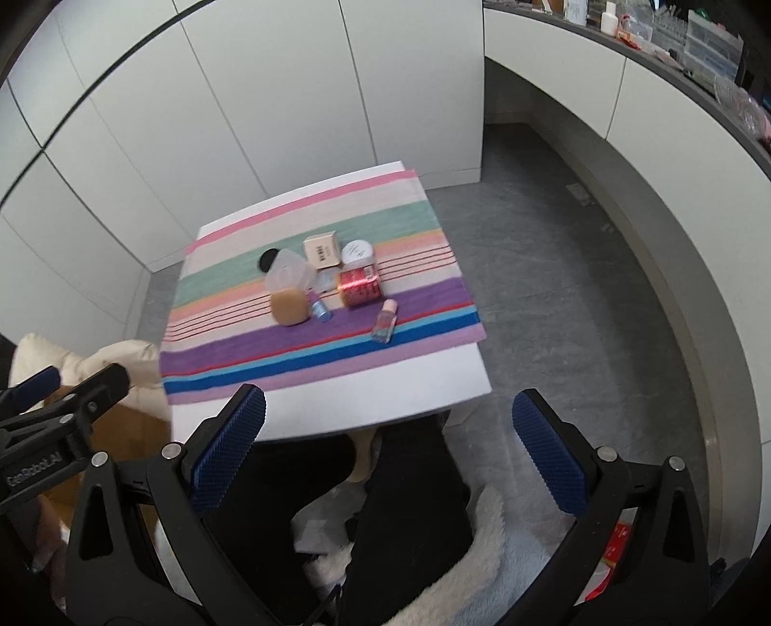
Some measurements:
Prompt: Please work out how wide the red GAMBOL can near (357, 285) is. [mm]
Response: 63 mm

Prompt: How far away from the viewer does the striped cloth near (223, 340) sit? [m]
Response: 0.479 m

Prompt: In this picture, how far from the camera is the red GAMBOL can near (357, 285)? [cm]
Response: 42.9 cm

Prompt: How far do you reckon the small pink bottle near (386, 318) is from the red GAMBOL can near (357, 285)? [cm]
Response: 6.4 cm

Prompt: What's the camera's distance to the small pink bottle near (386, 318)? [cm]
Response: 43.5 cm

